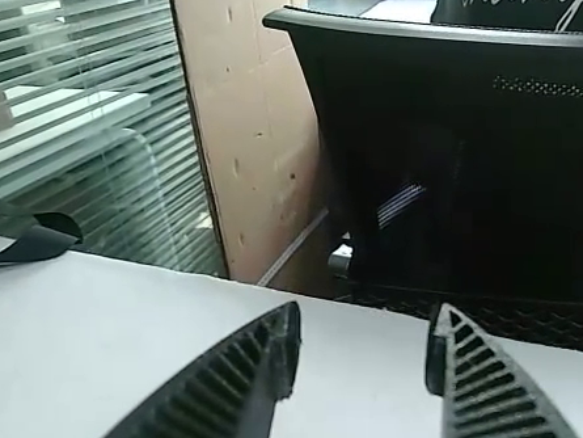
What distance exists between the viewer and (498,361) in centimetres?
11.1

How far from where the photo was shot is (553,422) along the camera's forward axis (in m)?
0.091

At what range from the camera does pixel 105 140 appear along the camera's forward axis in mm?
931

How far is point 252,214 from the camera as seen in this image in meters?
1.278

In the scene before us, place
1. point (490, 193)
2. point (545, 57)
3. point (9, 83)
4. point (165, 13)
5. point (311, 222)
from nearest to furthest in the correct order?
point (545, 57)
point (490, 193)
point (9, 83)
point (165, 13)
point (311, 222)

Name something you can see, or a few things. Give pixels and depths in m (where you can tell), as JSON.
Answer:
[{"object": "wooden panel", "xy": [254, 109], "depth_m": 1.221}, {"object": "black mesh chair", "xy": [536, 161]}]

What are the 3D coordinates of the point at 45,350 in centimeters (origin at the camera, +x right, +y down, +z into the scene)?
(-18.7, 10.1, 46.3)

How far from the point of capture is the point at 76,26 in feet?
2.795

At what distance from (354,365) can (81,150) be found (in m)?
0.630

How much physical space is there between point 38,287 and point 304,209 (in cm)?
98.9

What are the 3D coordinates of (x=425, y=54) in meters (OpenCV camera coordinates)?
(0.098, -0.120, 0.434)

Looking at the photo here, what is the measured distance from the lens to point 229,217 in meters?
1.209

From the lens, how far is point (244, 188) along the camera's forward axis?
1235 mm

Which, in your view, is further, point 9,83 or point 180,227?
point 180,227

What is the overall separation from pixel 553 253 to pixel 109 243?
0.699 meters

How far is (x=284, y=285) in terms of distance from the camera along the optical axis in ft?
4.701

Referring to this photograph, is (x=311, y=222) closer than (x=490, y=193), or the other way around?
(x=490, y=193)

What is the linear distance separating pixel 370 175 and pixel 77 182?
1.681ft
